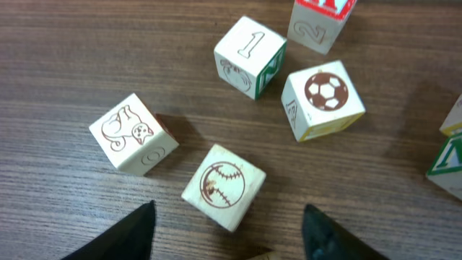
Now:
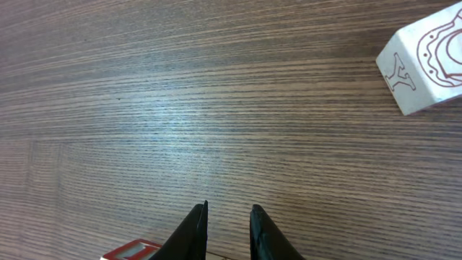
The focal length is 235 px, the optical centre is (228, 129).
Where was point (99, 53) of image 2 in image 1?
out of view
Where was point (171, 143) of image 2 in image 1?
out of view
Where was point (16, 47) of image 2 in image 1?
out of view
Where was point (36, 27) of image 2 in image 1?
out of view
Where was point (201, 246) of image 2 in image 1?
on the gripper
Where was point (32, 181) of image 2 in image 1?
out of view
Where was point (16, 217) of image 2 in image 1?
out of view
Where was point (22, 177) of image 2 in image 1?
out of view
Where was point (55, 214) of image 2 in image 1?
out of view
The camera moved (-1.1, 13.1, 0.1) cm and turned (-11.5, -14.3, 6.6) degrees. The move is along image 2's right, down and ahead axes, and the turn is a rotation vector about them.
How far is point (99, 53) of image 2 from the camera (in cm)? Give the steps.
In image 1: out of view, so can't triangulate
Depth ~ 18.3 cm
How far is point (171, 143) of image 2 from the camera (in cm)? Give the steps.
In image 1: out of view, so can't triangulate
Depth ~ 15.1 cm
